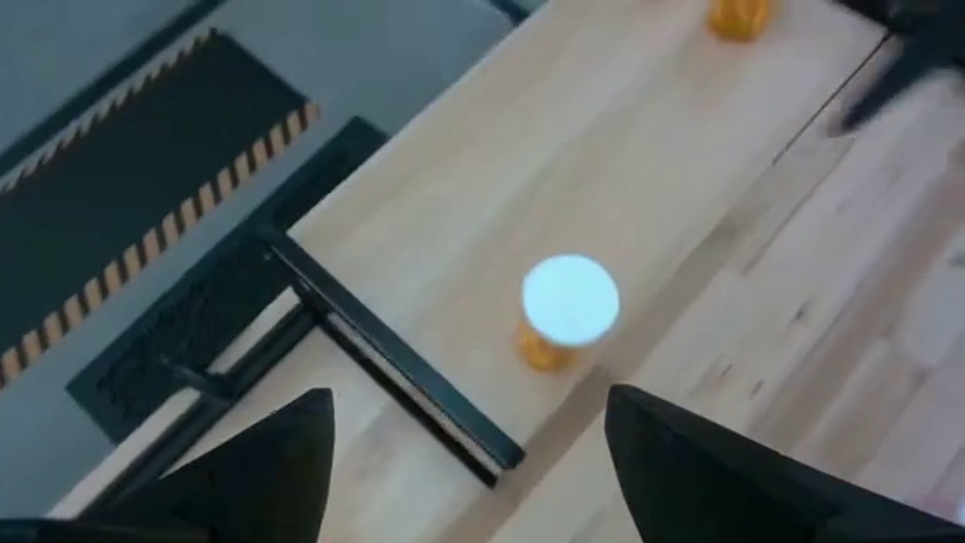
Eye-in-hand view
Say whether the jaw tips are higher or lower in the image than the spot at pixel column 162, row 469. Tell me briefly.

The jaw tips are higher in the image.

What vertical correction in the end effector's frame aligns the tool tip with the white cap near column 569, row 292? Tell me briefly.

Move 2.5 cm down.

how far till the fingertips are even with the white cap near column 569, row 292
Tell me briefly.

Around 15.7 cm to go.

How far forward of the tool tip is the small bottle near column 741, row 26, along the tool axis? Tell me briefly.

Roughly 33.1 cm ahead of the tips.

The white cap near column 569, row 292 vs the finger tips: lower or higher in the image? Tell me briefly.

In the image, the white cap near column 569, row 292 appears higher than the finger tips.

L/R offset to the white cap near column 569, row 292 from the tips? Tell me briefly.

Probably 6.1 cm to the right.

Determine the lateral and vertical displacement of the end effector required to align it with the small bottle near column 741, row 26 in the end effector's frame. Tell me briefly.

Move 21.1 cm to the right and 11.3 cm up.

